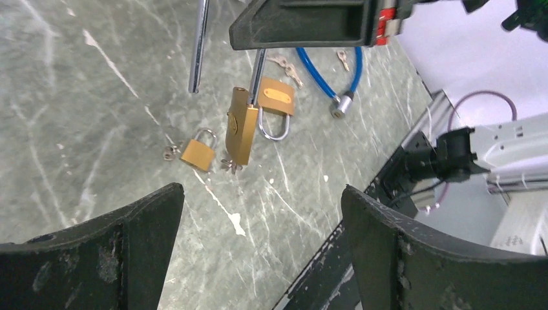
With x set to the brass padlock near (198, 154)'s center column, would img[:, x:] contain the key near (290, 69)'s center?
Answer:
yes
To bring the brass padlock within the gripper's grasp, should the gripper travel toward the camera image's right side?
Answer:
no
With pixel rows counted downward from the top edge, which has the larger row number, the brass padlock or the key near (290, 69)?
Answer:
the brass padlock
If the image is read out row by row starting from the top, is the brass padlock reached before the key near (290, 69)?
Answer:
no
